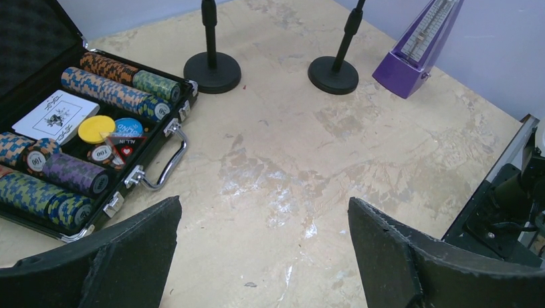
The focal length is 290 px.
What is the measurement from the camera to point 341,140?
517mm

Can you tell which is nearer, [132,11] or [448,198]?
[448,198]

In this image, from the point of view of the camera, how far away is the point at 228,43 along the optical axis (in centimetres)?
63.7

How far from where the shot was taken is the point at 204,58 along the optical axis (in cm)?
56.8

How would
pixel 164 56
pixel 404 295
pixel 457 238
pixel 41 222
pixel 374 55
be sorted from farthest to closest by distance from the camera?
pixel 374 55, pixel 164 56, pixel 457 238, pixel 41 222, pixel 404 295

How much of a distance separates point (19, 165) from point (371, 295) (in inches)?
18.01

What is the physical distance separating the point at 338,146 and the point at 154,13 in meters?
0.519

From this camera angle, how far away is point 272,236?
0.397 meters

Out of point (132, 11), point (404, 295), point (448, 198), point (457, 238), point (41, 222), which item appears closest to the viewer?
point (404, 295)

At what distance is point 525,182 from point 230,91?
0.492 meters

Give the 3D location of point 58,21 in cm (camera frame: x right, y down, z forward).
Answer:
(-35.0, -21.7, 47.6)

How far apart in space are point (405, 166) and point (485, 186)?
0.484 ft

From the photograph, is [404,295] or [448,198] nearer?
[404,295]

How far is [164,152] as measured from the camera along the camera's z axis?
17.71 inches

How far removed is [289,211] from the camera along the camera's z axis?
42.2 centimetres

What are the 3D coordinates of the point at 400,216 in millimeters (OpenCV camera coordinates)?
(202, 98, 443)

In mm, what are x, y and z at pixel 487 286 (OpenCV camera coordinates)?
(38, 24, 50)

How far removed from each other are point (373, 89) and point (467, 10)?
0.923ft

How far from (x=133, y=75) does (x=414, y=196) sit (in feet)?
1.665

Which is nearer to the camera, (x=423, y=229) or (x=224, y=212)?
(x=224, y=212)

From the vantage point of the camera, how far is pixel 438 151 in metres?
0.534

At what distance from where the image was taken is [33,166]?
1.251 ft

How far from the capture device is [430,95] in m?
0.630
